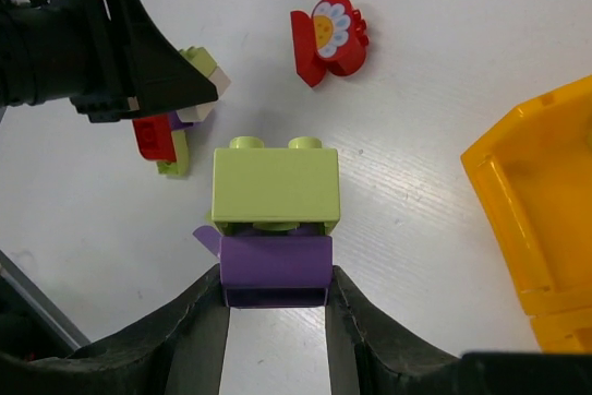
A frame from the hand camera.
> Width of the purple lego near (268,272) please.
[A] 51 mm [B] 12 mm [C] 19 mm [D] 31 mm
D
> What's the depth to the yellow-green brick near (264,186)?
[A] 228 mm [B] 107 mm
B
